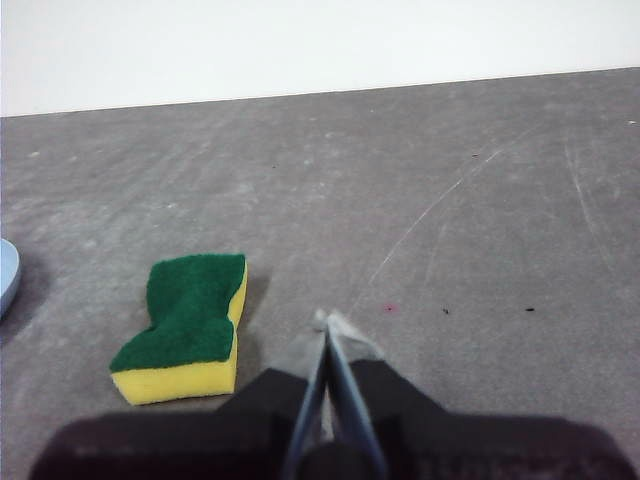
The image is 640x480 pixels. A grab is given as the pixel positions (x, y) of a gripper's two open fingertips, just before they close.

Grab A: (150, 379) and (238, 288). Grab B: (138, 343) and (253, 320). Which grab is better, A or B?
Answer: B

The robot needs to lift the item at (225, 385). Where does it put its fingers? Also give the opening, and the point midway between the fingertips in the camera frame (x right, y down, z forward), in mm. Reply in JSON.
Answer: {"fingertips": [[143, 326], [249, 316]], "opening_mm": 73, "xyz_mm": [-90, 56, 307]}

